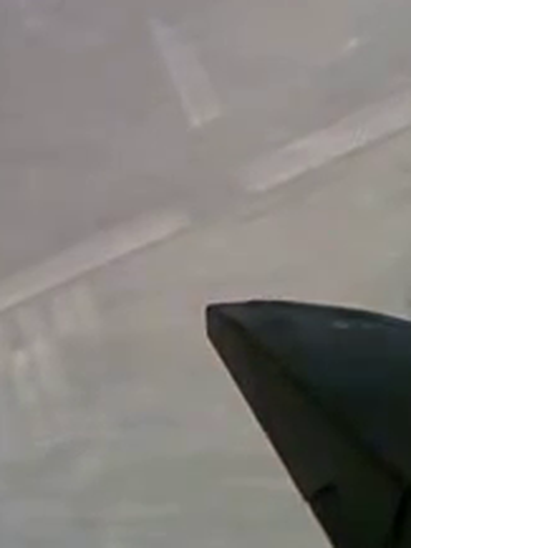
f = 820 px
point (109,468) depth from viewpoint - 0.26 metres
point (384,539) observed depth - 0.07 metres
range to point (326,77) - 0.23 metres
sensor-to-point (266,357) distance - 0.09 metres
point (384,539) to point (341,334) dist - 0.03 metres
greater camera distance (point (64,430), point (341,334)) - Point (64,430)
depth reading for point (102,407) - 0.26 metres
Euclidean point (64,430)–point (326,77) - 0.14 metres
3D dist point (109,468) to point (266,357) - 0.18 metres
